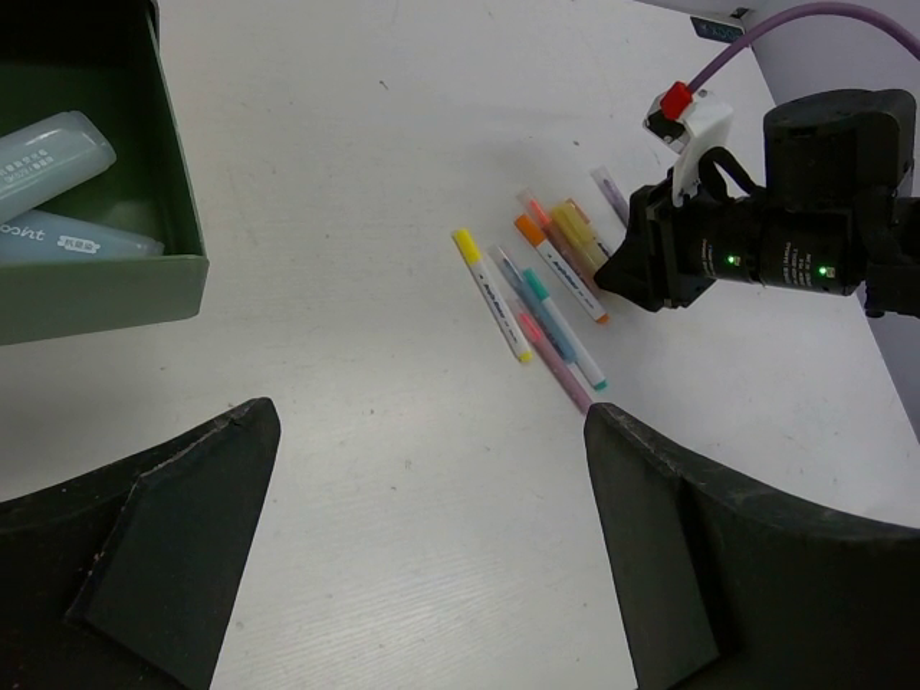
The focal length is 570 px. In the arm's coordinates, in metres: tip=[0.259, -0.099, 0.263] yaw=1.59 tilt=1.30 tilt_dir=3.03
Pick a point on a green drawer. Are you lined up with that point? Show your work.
Green drawer: pixel (86, 281)
Going straight down, the gripper lands at: (276, 507)
Offset right in the image ≈ -0.093 m
Offset up in the image ≈ 0.041 m
Image right, in the arm's axes = (cos(yaw), sin(yaw)) = (cos(1.59), sin(1.59)) = (-0.019, 1.000)
Image up, in the arm's axes = (-sin(yaw), cos(yaw)) = (-1.000, -0.019)
Move = offset right × image right + offset up × image up = -0.093 × (-0.019, 1.000) + 0.041 × (-1.000, -0.019) = (-0.039, -0.094) m
New position = tip + move = (0.259, -0.099) + (-0.039, -0.094) = (0.220, -0.193) m
Distance to move = √((-0.039)² + (-0.094)²) = 0.102 m
Lined up (within 0.02 m)? 0.102 ≥ 0.02, so no
